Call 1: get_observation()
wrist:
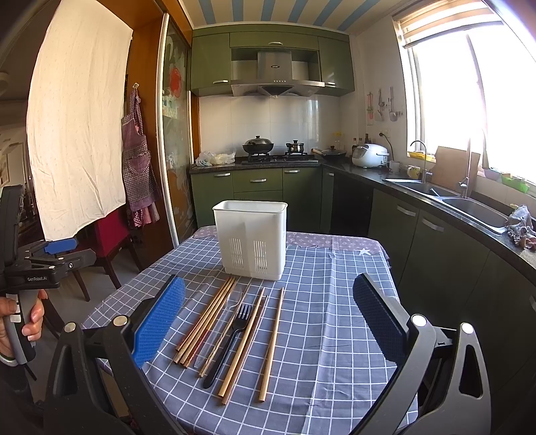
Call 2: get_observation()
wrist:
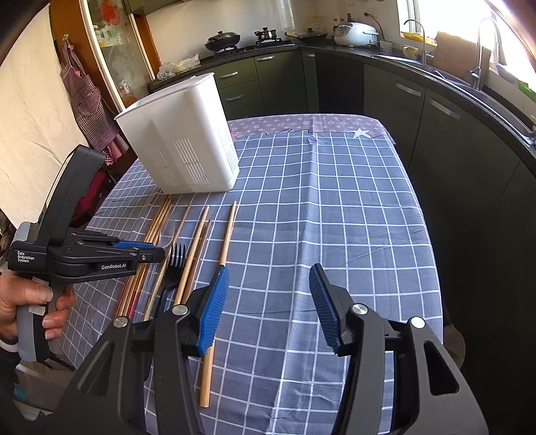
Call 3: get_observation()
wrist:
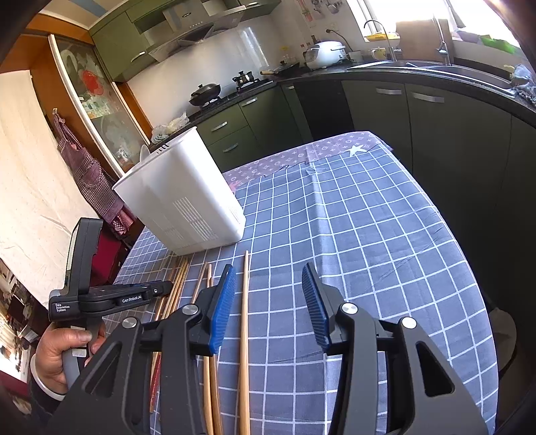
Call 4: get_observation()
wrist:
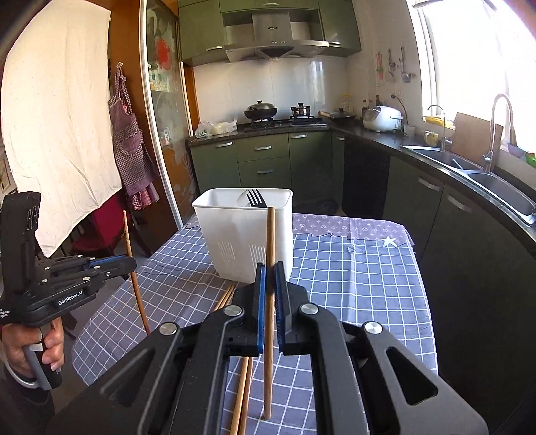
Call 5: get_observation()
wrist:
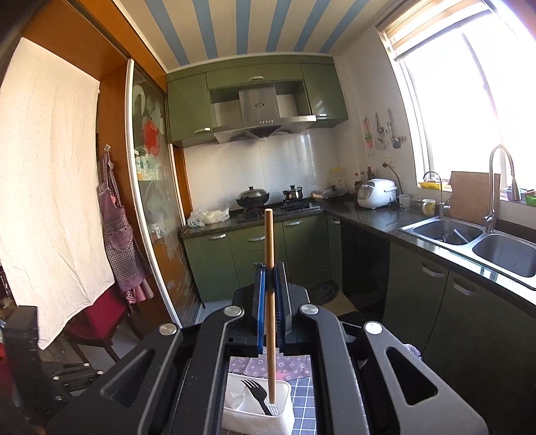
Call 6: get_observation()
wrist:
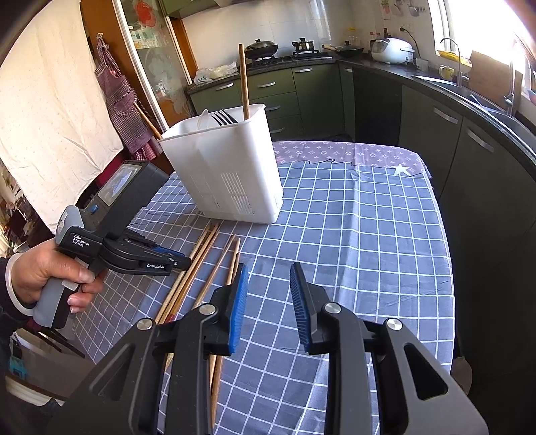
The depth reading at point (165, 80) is 1.11 m.
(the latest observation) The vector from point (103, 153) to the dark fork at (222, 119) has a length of 1.12 m.
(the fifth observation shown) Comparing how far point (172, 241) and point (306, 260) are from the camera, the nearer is point (172, 241).
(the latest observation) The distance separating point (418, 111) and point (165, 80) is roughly 1.59 m.
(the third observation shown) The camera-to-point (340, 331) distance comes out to 0.07 m.
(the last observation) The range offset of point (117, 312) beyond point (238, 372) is 0.08 m.
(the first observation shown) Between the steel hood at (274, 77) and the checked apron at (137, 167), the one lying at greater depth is the steel hood.
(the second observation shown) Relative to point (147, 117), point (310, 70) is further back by 1.10 m.
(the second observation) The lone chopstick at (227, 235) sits 0.24 m from the camera.
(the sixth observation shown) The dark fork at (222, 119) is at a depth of 0.25 m.
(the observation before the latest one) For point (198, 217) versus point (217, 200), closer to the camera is point (198, 217).
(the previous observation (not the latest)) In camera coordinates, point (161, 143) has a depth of 1.53 m.
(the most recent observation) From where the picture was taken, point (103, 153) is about 0.87 m away.
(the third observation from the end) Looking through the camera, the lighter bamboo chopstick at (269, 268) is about 0.12 m away.
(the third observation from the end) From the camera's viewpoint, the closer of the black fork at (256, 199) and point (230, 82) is the black fork at (256, 199).
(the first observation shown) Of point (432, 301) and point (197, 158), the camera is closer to point (432, 301).
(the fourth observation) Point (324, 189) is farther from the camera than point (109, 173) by 1.01 m.
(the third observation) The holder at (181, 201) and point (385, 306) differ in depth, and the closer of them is point (385, 306).
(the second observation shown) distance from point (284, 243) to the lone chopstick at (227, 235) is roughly 0.07 m
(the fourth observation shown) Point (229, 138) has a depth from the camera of 1.68 m.
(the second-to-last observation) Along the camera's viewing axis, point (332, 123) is 1.98 m out.
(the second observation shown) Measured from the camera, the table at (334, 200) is 0.25 m away.
